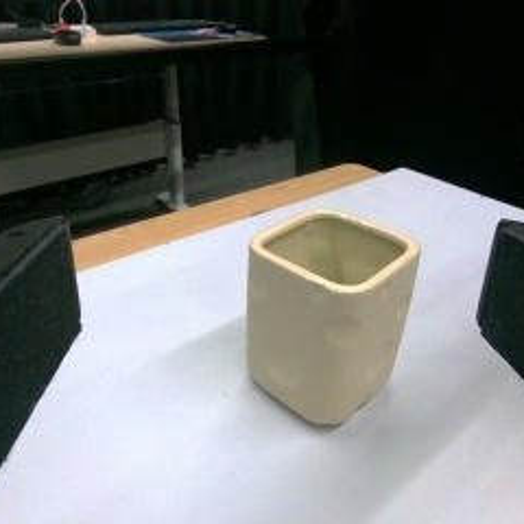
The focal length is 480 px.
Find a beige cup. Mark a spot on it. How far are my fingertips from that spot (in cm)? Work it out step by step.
Where the fingertips would meet: at (286, 271), depth ≈ 11.2 cm
Beige cup: at (332, 267), depth ≈ 33.2 cm
Ahead = object depth - fingertip depth = 33.2 - 11.2 = 22.0 cm
Right of the fingertips ≈ 5.2 cm
Down from the fingertips ≈ 0.1 cm
Total distance = sqrt(ahead^2 + right^2 + down^2) = sqrt(22.0^2 + 5.2^2 + 0.1^2) = 22.6 cm
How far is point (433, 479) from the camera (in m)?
0.266
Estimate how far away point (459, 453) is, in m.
0.280
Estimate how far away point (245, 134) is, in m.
2.702
